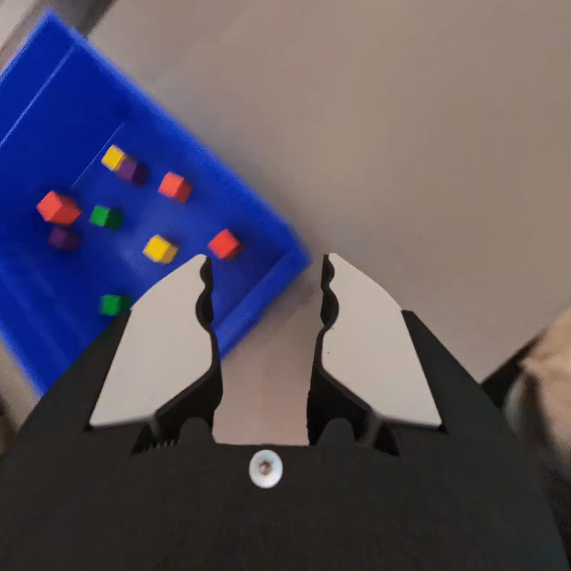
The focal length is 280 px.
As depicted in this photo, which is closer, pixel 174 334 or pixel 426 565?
pixel 426 565

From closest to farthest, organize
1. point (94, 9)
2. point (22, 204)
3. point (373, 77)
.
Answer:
point (373, 77) → point (22, 204) → point (94, 9)

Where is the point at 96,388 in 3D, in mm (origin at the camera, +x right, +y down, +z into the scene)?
(-46, 25, 65)

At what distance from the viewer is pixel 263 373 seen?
0.883 ft

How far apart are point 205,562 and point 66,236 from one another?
1.174 ft

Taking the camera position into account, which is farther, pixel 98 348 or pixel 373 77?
pixel 373 77

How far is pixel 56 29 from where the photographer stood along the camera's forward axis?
0.218 metres

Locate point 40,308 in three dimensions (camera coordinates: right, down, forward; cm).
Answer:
(-22.4, 2.0, 24.1)

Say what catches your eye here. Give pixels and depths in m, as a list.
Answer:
- grey table (404, 126): 0.254 m
- blue box (261, 289): 0.220 m

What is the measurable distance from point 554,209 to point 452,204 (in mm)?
72

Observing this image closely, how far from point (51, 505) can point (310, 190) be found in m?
0.264

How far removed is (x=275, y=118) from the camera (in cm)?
27.8

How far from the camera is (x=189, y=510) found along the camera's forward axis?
0.044m

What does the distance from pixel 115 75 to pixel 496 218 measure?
0.327 meters

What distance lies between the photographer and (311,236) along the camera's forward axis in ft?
0.871

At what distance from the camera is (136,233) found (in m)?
0.299

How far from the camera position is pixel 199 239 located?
11.20 inches

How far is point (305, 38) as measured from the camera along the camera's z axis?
0.276m
